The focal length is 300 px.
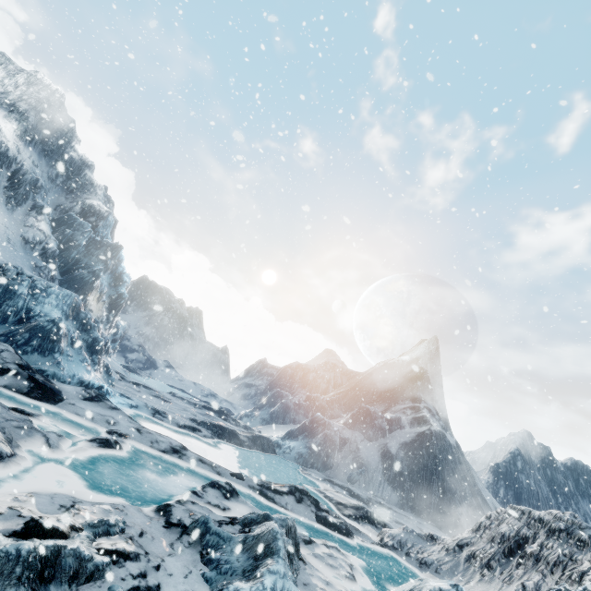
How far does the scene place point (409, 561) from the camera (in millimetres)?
14797

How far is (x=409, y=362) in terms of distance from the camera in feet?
216

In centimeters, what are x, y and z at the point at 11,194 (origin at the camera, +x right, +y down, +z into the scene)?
(-2874, -1023, 2991)

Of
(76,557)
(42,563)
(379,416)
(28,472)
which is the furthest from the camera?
(379,416)

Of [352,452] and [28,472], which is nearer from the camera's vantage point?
[28,472]

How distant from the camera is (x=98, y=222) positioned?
3966 cm

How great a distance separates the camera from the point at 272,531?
739 centimetres

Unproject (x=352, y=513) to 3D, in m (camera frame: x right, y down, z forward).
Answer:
(3.63, 13.96, 18.89)

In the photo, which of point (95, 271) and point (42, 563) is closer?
point (42, 563)

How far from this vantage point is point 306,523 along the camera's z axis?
13789 mm

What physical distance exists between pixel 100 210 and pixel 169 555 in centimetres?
4498

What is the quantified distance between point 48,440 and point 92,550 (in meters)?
5.89

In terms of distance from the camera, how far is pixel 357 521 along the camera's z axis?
1820cm

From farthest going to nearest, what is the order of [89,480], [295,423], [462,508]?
[295,423]
[462,508]
[89,480]

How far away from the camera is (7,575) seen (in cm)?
397

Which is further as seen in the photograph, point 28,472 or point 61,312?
point 61,312

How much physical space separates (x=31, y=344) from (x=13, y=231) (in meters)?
18.4

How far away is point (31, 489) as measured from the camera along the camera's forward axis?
6758mm

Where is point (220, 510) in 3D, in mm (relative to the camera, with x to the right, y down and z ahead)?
(-2636, 7521, 10352)

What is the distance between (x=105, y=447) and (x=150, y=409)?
39.5 ft

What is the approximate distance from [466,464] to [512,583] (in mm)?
35500

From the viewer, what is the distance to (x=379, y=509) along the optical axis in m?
26.5

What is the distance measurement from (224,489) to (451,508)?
32.4m
